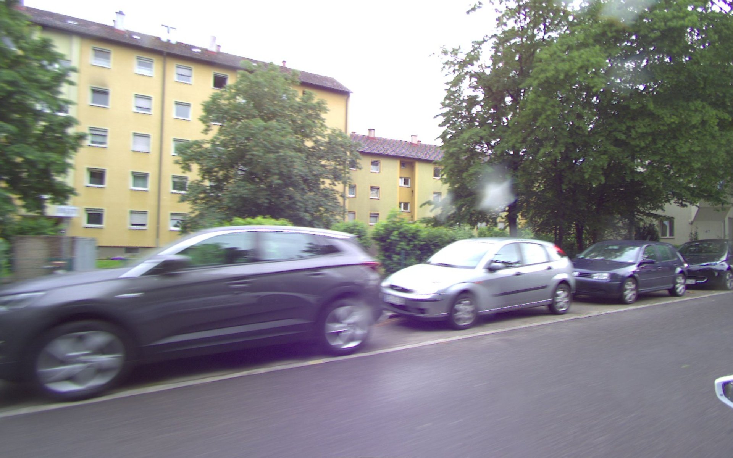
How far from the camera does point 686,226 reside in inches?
1141

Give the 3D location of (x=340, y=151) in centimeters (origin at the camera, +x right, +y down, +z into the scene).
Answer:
(-163, -439, 2141)

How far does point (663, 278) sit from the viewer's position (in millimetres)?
9763

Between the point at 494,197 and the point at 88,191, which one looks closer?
the point at 494,197

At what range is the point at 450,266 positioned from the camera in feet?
20.7

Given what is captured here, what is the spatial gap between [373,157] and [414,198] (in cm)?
642

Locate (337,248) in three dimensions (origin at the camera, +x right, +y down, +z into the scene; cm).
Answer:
(-42, 22, 495)

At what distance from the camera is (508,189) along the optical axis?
18.1 metres

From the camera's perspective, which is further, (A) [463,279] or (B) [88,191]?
(B) [88,191]

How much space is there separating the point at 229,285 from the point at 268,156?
13.5 meters

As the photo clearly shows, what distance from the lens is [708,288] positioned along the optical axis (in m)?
10.6

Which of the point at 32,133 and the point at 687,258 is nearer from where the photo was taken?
the point at 687,258

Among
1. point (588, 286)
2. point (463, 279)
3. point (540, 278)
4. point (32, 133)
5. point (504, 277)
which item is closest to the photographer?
point (463, 279)

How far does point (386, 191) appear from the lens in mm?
41034

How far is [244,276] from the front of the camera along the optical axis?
4.14 m

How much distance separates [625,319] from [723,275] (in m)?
7.84

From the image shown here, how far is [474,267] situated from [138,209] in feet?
93.6

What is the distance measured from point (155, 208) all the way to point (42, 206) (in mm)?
13374

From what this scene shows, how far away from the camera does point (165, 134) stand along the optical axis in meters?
28.4

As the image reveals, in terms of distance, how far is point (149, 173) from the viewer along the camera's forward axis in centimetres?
2789

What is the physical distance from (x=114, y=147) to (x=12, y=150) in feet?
52.3

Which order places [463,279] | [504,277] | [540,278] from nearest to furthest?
[463,279], [504,277], [540,278]

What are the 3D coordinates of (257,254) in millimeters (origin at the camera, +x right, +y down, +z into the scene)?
(-1268, 248, 4257)
